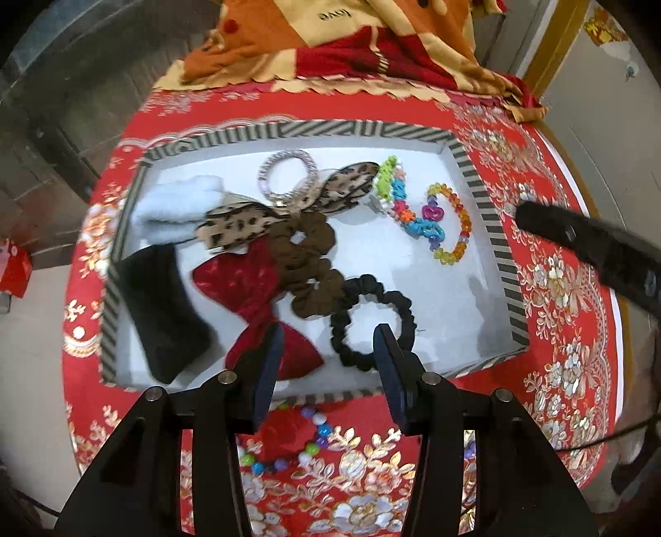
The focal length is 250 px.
The extra depth of the spot at pixel <269, 136> over the spot at pixel <159, 379> is 8.5 cm.
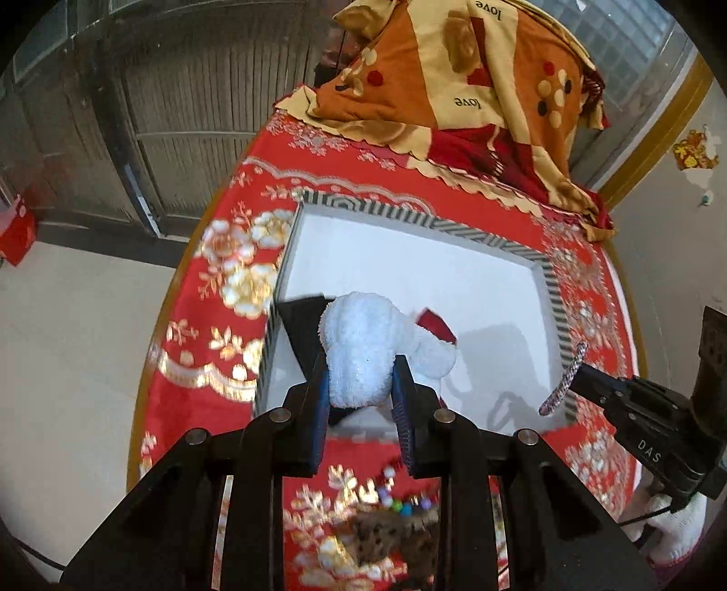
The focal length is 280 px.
The extra depth of the spot at pixel <219, 102> over the spot at pixel <267, 338> is 36.6 cm.
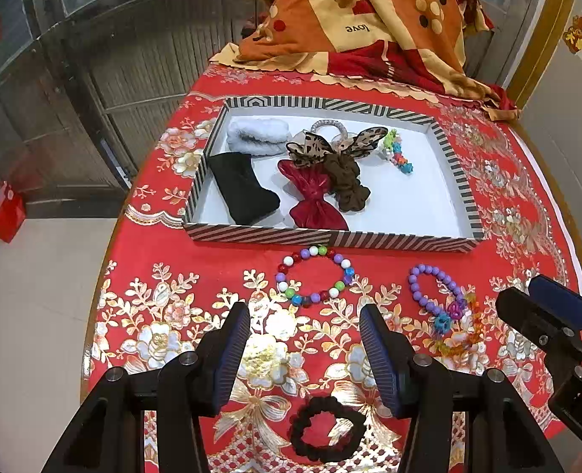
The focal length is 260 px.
The extra depth of the spot at pixel <327, 304> over the spot at pixel <437, 410> is 19.0 cm.
